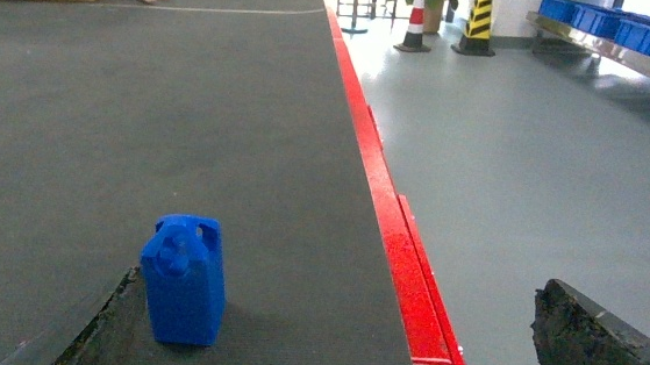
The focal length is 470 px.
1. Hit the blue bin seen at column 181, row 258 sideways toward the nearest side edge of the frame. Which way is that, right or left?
left
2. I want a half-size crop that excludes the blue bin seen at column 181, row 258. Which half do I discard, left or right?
left
